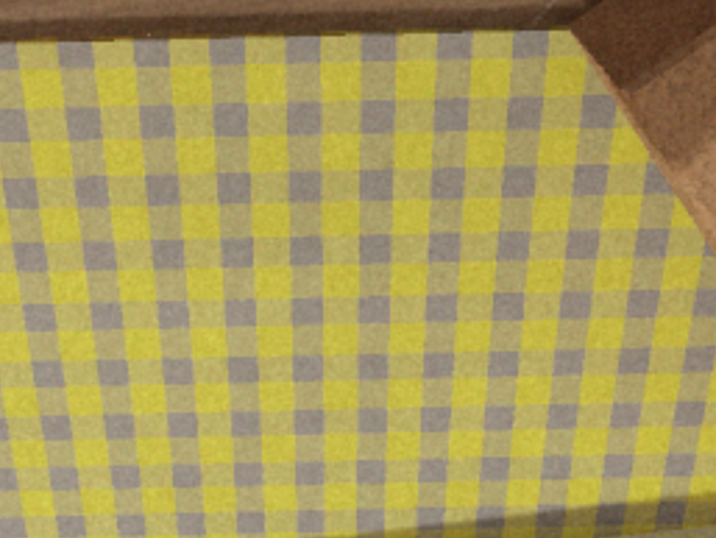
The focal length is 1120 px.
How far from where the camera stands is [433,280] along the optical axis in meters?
0.153

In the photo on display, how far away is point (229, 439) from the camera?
0.163 metres

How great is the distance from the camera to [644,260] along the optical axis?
6.04 inches

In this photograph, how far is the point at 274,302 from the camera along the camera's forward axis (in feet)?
0.501

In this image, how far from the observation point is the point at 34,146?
14.1 centimetres

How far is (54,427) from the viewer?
0.160 metres
